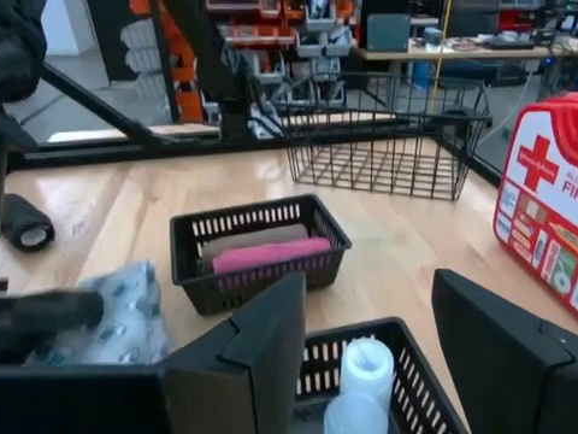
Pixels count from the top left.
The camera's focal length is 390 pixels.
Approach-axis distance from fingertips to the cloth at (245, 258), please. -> 22.1 cm
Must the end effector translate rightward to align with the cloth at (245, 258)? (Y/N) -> N
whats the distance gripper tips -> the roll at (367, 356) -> 14.3 cm
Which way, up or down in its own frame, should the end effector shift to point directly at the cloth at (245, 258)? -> down
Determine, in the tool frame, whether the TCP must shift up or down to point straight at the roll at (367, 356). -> down
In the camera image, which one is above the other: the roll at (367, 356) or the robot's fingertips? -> the robot's fingertips
